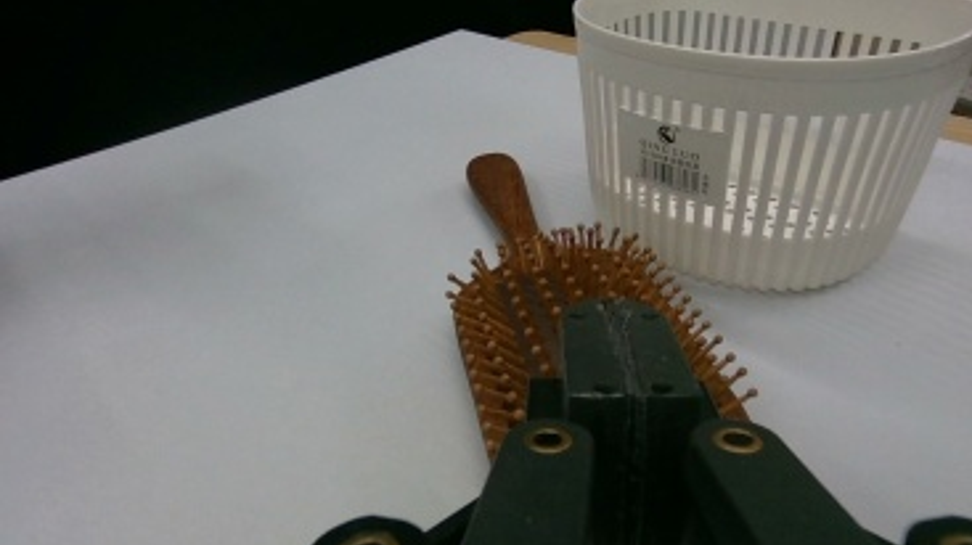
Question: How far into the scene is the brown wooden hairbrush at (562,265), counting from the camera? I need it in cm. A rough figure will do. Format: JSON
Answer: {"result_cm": 22}

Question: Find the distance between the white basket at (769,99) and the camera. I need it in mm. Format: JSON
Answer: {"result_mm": 189}

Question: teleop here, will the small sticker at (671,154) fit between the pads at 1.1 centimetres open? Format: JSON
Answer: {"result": false}

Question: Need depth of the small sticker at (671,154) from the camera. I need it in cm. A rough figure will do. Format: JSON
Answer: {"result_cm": 22}

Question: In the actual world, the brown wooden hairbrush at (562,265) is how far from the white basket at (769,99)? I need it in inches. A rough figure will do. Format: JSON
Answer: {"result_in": 4}

